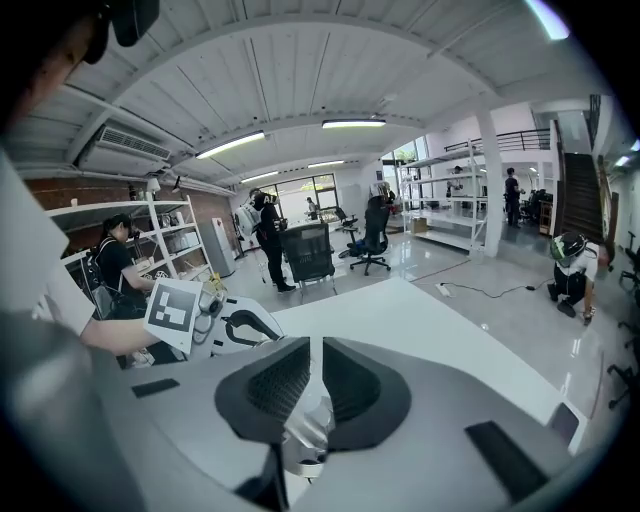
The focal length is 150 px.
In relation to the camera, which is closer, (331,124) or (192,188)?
(331,124)

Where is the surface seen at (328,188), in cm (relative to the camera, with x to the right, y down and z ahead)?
(40.7, -244.1, 473.7)

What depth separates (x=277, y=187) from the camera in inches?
175.78

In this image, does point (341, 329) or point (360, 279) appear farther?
point (360, 279)

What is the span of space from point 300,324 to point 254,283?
8.531 feet

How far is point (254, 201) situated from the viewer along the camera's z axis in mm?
1946

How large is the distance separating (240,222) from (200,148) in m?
1.76

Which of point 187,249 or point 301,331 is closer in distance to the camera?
point 301,331

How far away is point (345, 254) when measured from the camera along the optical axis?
3.29 meters

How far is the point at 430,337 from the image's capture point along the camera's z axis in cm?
36.2

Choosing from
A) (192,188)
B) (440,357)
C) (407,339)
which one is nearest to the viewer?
(440,357)

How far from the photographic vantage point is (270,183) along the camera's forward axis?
175.35 inches

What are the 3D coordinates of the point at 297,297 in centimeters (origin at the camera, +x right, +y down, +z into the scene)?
(-27.3, 52.0, 216.3)

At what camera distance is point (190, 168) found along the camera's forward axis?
8.134 feet

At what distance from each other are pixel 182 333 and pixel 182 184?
3950 millimetres

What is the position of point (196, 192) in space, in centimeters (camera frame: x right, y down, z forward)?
(-304.7, -177.0, 306.9)

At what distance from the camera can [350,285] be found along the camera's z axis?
218.9cm

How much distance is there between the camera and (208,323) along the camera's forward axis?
0.19 metres

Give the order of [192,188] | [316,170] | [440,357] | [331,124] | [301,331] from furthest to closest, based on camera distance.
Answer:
[316,170] > [192,188] > [331,124] > [301,331] > [440,357]

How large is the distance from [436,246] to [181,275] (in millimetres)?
5050

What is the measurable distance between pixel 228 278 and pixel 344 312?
359.7cm

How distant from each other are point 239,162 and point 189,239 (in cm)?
236.7

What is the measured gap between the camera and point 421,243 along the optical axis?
3.05 m
